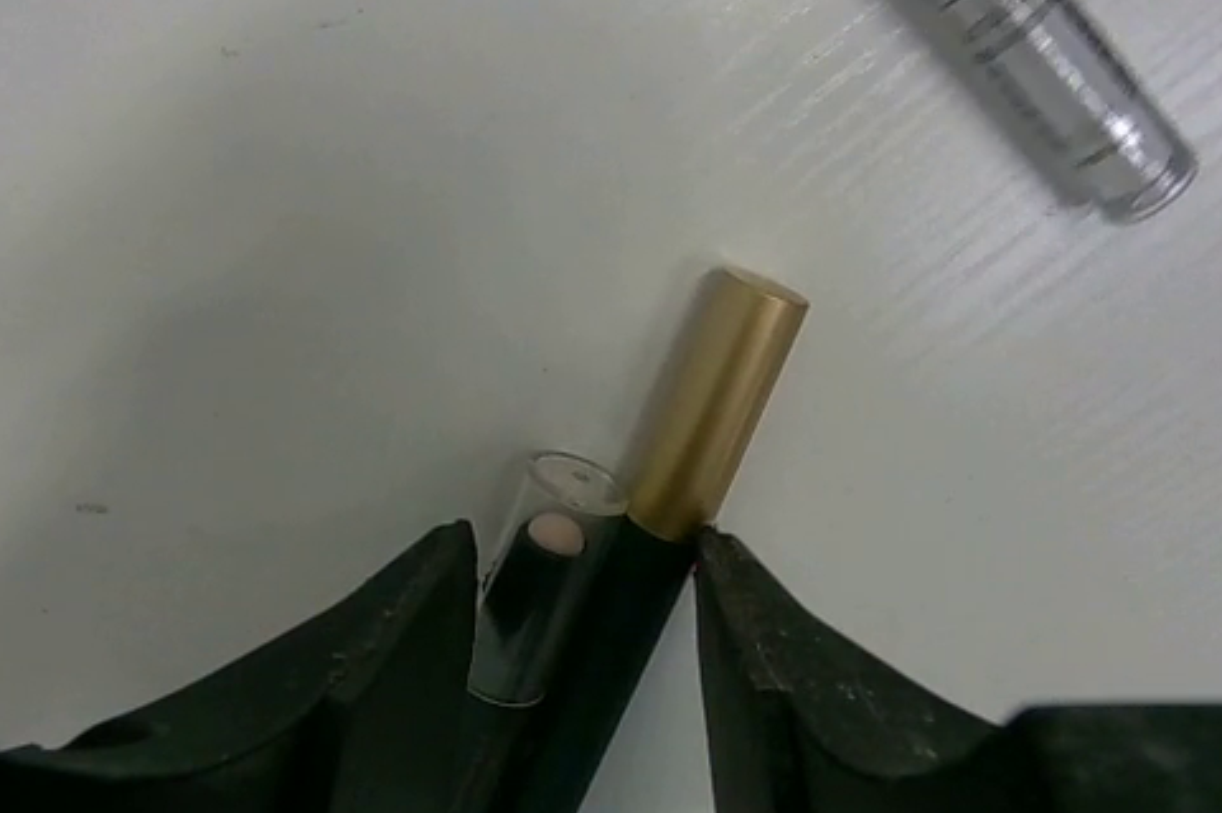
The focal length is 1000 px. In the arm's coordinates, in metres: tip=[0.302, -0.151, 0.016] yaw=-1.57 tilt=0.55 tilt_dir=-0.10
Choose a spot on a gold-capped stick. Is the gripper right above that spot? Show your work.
Gold-capped stick: pixel (626, 649)
Spot straight below the gripper: (584, 544)
Error right in the picture ≈ 0.006 m
Error up in the picture ≈ -0.016 m
Picture right, in the arm's axes = (cos(yaw), sin(yaw)) = (cos(-1.57), sin(-1.57)) = (0.001, -1.000)
Picture up, in the arm's axes = (-sin(yaw), cos(yaw)) = (1.000, 0.001)
Move = error right * picture right + error up * picture up = 0.006 * (0.001, -1.000) + (-0.016) * (1.000, 0.001) = (-0.016, -0.006) m
New position = tip + move = (0.302, -0.151) + (-0.016, -0.006) = (0.286, -0.157) m
Length of the move = sqrt((-0.016)^2 + (-0.006)^2) = 0.017 m
Lined up (within 0.02 m)? 0.017 < 0.02, so yes
